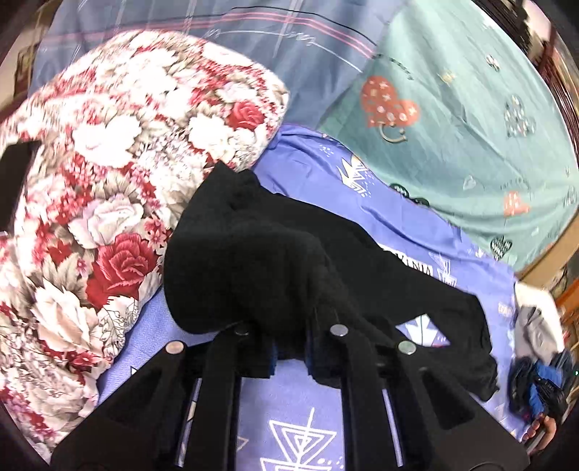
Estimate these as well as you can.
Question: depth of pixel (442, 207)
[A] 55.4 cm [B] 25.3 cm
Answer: [A]

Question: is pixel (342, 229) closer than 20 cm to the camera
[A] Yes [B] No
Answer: [B]

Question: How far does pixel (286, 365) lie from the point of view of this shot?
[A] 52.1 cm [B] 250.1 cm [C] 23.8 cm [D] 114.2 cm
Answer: [C]

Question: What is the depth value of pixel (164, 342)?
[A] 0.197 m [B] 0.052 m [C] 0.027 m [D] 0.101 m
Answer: [A]

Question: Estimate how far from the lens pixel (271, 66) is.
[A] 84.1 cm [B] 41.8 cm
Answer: [B]

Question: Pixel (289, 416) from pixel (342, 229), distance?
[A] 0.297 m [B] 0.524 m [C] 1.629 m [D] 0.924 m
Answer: [A]

